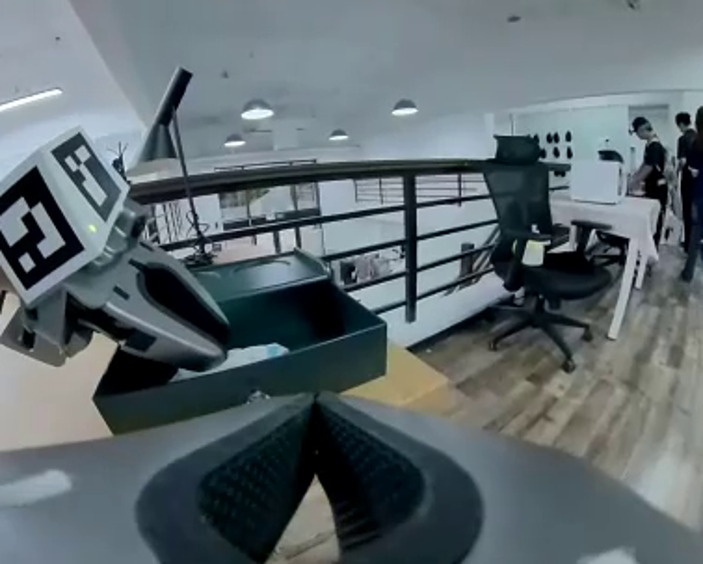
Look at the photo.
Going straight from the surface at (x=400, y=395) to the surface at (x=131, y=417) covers 0.2m.
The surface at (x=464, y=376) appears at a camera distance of 1.4m.
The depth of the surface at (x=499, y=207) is 1.5m.
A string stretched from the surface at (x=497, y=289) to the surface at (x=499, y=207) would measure 0.8m.
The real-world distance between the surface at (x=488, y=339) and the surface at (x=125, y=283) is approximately 1.8m.
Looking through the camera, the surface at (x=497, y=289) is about 2.1m away.
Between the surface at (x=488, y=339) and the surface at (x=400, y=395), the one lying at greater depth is the surface at (x=488, y=339).
